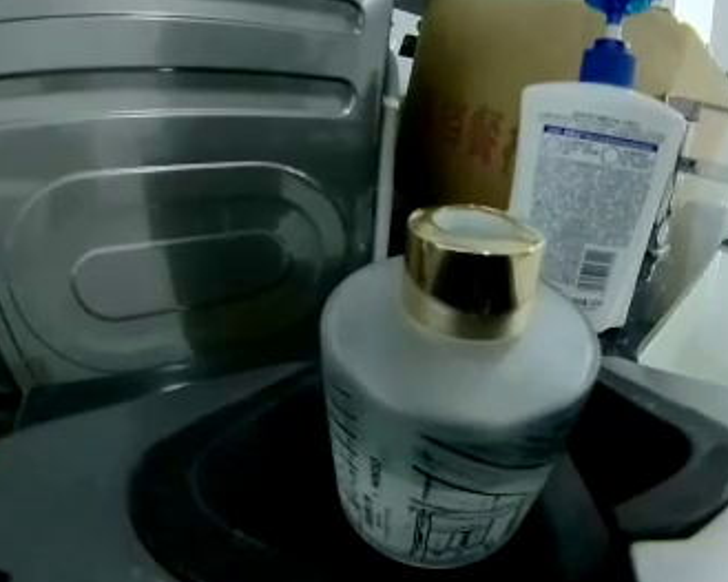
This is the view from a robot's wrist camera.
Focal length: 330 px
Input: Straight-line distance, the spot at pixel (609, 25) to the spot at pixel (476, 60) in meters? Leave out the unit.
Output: 0.397
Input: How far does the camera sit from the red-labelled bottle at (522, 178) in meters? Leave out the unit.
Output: Not in frame.
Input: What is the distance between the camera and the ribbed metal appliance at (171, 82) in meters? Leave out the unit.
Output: 0.271
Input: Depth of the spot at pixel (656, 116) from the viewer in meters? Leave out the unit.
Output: 0.104
